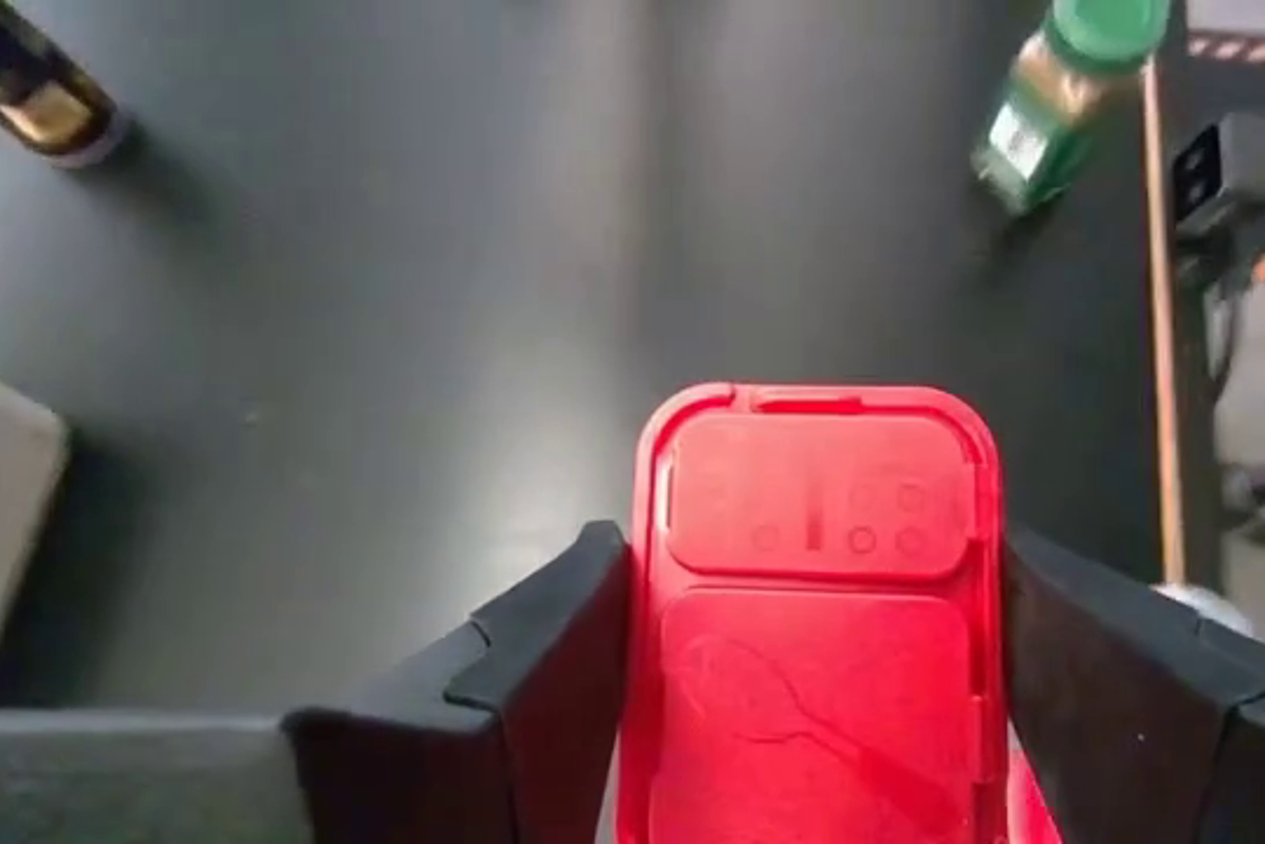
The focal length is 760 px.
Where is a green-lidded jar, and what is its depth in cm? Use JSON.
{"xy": [1097, 36], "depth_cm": 32.8}
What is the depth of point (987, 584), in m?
0.098
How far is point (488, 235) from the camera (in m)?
0.427
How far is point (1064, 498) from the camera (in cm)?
39.9
